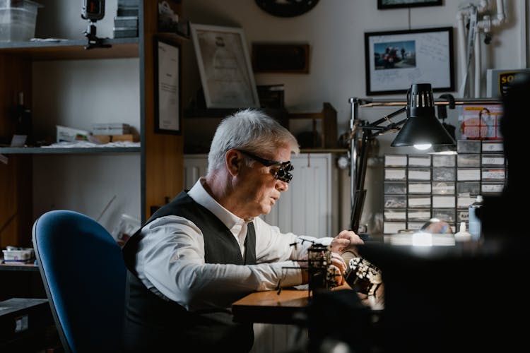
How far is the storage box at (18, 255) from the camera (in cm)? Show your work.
Opposite edges: (2, 253), (34, 255)
Real span ≈ 16.7 cm
Apparent span = √((34 - 2)² + (255 - 253)²) = 32 px
Focal length ≈ 640 px
Distance = focal length · real span / apparent span = 640 · 16.7 / 32 = 334.0 cm
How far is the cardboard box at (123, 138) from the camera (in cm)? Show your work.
Opposite edges: (111, 137), (139, 137)
Real span ≈ 15.5 cm
Apparent span = 139 - 111 = 28 px
Distance = focal length · real span / apparent span = 640 · 15.5 / 28 = 354.3 cm
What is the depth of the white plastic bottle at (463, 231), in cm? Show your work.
Opposite edges: (462, 221), (462, 242)
Real span ≈ 7.8 cm
Apparent span = 242 - 221 = 21 px
Distance = focal length · real span / apparent span = 640 · 7.8 / 21 = 237.7 cm
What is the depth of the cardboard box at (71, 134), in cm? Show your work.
Opposite edges: (56, 134), (90, 134)
Real span ≈ 19.1 cm
Apparent span = 90 - 56 = 34 px
Distance = focal length · real span / apparent span = 640 · 19.1 / 34 = 359.5 cm
